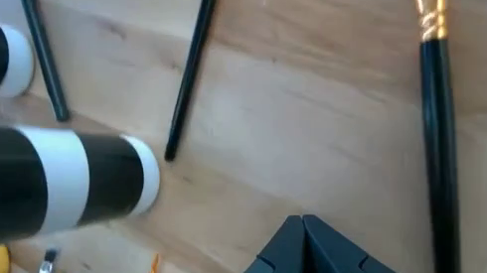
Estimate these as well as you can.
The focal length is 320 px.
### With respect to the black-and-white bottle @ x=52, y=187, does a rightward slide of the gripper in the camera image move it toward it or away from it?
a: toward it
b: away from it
b

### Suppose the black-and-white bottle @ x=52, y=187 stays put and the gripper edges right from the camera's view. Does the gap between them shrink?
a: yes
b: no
b

